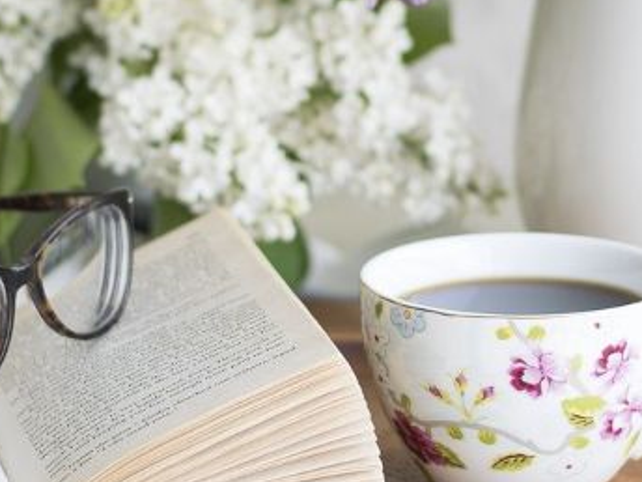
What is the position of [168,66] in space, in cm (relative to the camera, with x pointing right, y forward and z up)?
(-7, 78, 8)

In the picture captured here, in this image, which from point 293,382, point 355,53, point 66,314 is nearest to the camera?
point 293,382

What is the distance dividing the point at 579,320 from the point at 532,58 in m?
0.26

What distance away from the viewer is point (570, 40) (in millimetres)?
769

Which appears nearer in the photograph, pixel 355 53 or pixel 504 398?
pixel 504 398

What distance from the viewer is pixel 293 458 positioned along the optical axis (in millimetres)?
559

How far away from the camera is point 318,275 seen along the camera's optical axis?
3.08ft

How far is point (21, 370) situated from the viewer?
2.14 ft

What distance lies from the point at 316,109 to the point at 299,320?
0.74 ft

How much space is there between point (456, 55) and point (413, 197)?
46 centimetres

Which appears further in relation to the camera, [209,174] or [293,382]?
[209,174]

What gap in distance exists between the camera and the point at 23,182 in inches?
33.5

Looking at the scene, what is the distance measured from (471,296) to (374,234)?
40 centimetres

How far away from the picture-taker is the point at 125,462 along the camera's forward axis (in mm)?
547

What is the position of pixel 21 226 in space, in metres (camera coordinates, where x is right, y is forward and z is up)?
(-0.13, 0.79, 0.01)

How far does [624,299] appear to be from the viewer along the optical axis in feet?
2.06

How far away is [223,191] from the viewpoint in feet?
2.55

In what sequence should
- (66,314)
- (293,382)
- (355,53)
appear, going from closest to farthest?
(293,382) → (66,314) → (355,53)

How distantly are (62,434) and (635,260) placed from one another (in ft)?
0.68

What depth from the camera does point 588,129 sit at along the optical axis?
763mm

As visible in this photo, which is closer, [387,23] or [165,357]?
[165,357]

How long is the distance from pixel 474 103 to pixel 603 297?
0.64m

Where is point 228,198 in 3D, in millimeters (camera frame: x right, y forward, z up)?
(-39, 774, 18)
